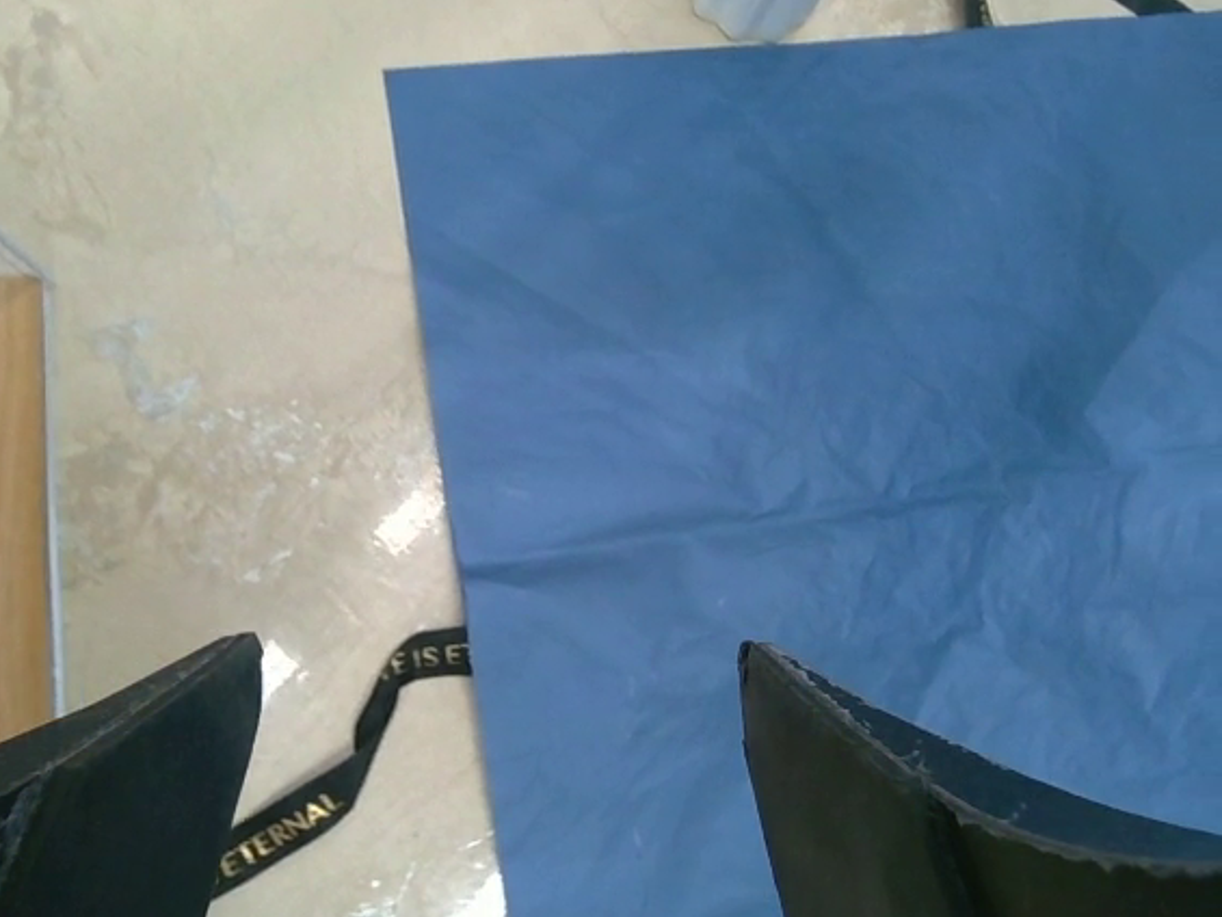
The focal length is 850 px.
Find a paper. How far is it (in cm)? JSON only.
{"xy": [825, 342], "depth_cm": 46.0}
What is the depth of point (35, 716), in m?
0.370
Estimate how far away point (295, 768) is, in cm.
39.3
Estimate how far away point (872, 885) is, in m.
0.090
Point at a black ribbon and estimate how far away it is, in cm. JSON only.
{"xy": [316, 807], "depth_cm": 38.6}
